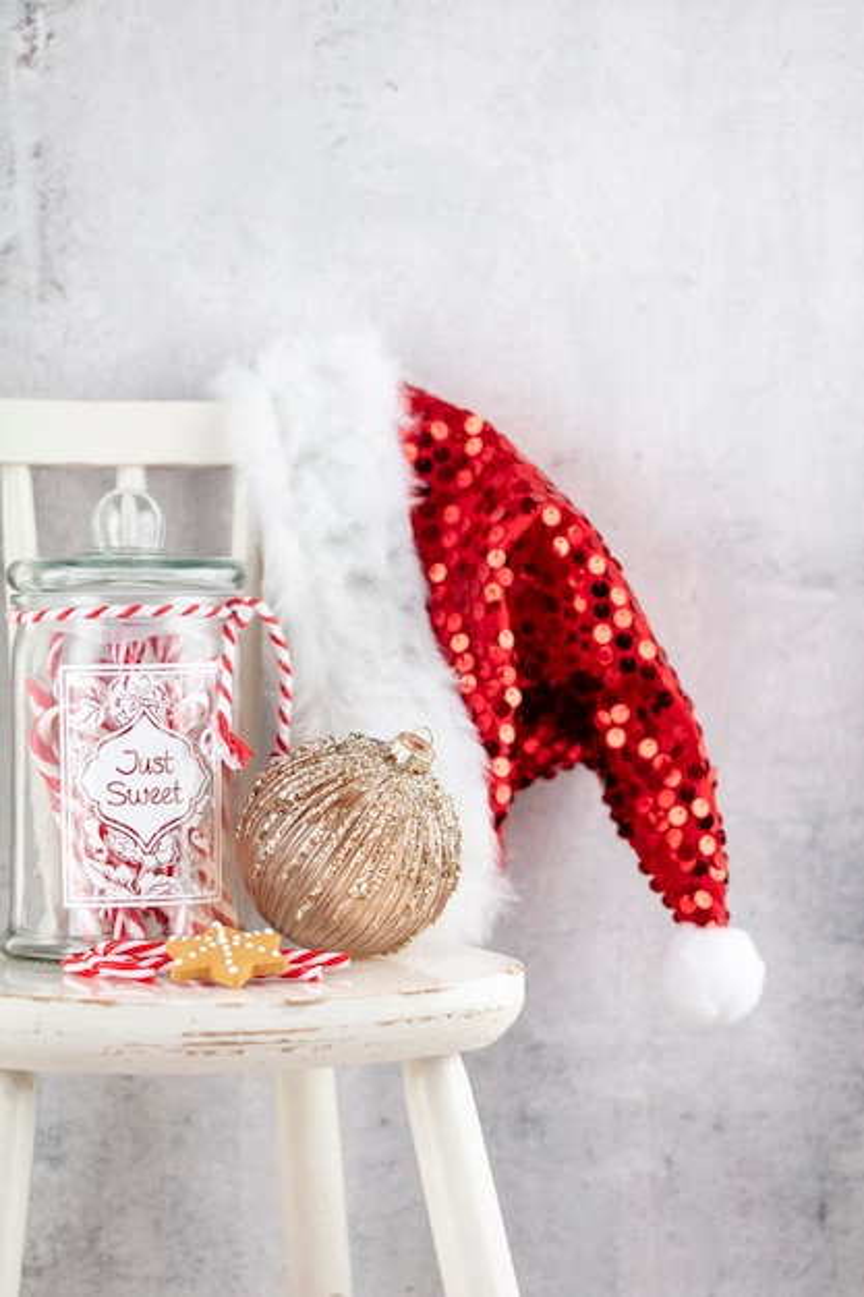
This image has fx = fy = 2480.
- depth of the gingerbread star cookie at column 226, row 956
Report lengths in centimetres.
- ~100.2 cm
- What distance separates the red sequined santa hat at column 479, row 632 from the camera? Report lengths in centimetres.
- ~115.2 cm
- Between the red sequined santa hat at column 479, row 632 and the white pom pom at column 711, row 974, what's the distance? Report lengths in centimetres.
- ~19.1 cm
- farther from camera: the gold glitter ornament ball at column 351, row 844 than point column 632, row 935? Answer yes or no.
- no
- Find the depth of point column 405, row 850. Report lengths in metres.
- ~1.046 m
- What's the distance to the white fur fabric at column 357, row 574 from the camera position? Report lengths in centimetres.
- ~116.5 cm
